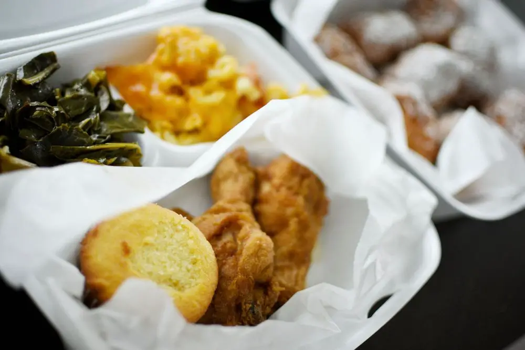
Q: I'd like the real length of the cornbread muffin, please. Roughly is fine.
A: 66mm.
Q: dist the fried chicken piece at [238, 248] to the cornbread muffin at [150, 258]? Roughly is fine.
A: 52mm.
